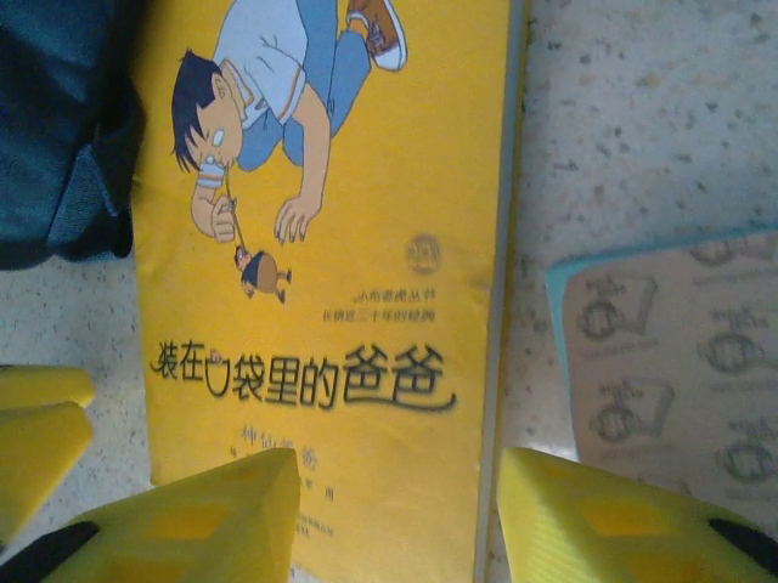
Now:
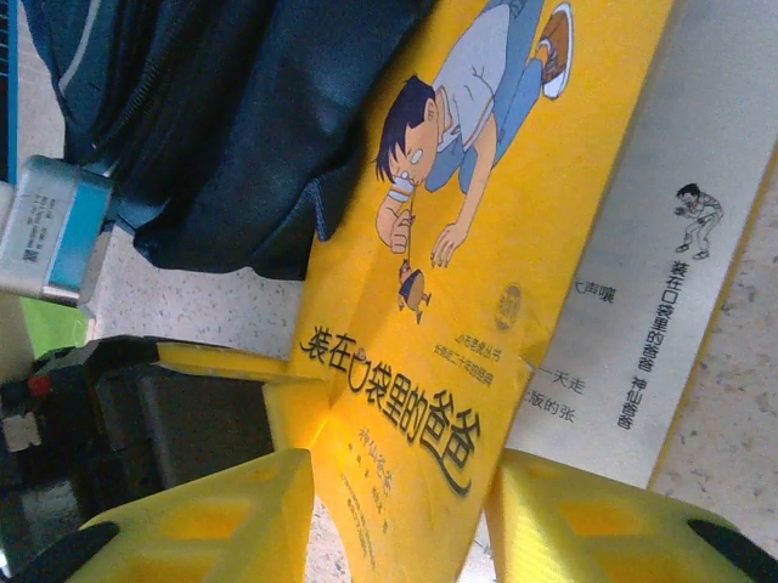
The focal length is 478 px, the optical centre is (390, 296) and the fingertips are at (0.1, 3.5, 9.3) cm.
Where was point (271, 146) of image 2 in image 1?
[11, 130]
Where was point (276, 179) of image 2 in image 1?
[34, 163]
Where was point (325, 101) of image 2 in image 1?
[56, 61]
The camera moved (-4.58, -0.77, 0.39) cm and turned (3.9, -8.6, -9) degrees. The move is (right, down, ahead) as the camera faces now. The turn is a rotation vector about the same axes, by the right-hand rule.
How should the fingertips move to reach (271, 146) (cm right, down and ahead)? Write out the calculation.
Same point in image 1: (11, 130)
Lens distortion: small
With the camera's turn undone = (11, 130) rotated by (-3.9, 8.6, 9) degrees = (146, 134)
Parallax in x = 146 - 271 = -125 px
Pixels from centre = 146 - 390 = -244 px
Depth = (focal length × move right - pixels from centre × move ahead) / parallax = (478 × (-4.58) - (-244) × 0.39) / (-125) = (-2189.24 - (-95.16)) / (-125) = -2094.08 / (-125) = 16.8 cm
Right of the camera = (x - centre x) × depth / focal length = (271 - 390) × 16.8 / 478 = -4.2 cm
Down from the camera = (y - centre y) × depth / focal length = (146 - 296) × 16.8 / 478 = -5.3 cm
From the fingertips = (right, down, depth) - fingertips = (-4.2, -5.3, 16.8) - (0.1, 3.5, 9.3) = (-4.3, -8.8, 7.5) cm
Between the fingers? no
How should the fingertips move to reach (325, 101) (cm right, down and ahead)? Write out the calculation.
Same point in image 1: (56, 61)
Lens distortion: small
With the camera's turn undone = (56, 61) rotated by (-3.9, 8.6, 9) degrees = (194, 78)
Parallax in x = 194 - 325 = -131 px
Pixels from centre = 194 - 390 = -196 px
Depth = (focal length × move right - pixels from centre × move ahead) / parallax = (478 × (-4.58) - (-196) × 0.39) / (-131) = (-2189.24 - (-76.44)) / (-131) = -2112.8 / (-131) = 16.1 cm
Right of the camera = (x - centre x) × depth / focal length = (325 - 390) × 16.1 / 478 = -2.2 cm
Down from the camera = (y - centre y) × depth / focal length = (101 - 296) × 16.1 / 478 = -6.6 cm
From the fingertips = (right, down, depth) - fingertips = (-2.2, -6.6, 16.1) - (0.1, 3.5, 9.3) = (-2.3, -10.1, 6.8) cm
Between the fingers? no
